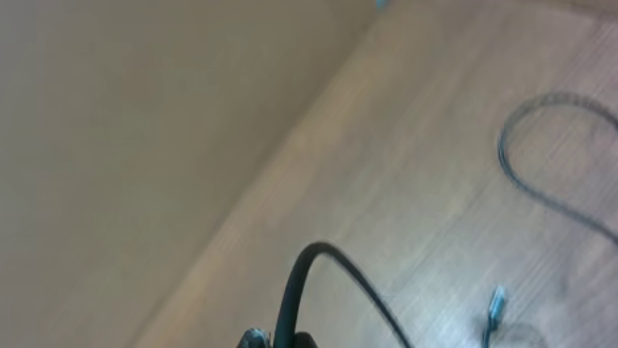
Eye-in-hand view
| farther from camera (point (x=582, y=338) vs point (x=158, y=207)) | point (x=158, y=207) |
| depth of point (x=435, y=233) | 465mm |
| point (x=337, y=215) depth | 529mm |
